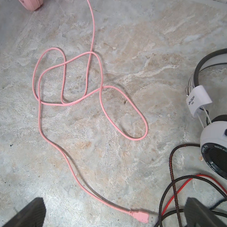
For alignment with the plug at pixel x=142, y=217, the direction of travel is right.
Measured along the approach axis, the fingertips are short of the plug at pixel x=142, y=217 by 100 mm.
